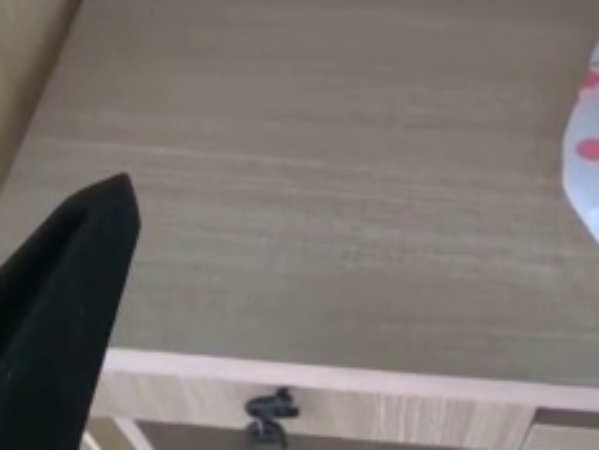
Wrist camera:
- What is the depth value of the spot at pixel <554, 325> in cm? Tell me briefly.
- The spot at pixel <554, 325> is at a depth of 42.6 cm.
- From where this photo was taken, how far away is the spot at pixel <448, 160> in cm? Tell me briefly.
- The spot at pixel <448, 160> is at a depth of 49.1 cm.
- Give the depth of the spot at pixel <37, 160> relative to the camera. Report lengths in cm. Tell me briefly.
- The spot at pixel <37, 160> has a depth from the camera of 50.6 cm.
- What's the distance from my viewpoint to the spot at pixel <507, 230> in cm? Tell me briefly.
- The distance between the lens and the spot at pixel <507, 230> is 46.2 cm.
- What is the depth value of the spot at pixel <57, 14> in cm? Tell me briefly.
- Along the camera's viewing axis, the spot at pixel <57, 14> is 57.2 cm out.
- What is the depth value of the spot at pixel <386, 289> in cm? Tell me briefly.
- The spot at pixel <386, 289> lies at roughly 44.4 cm from the camera.
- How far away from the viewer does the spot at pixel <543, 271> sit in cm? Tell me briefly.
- In camera coordinates, the spot at pixel <543, 271> has a depth of 44.5 cm.
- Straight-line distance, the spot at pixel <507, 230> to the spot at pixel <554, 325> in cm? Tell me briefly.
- Straight-line distance, the spot at pixel <507, 230> to the spot at pixel <554, 325>: 6.2 cm.
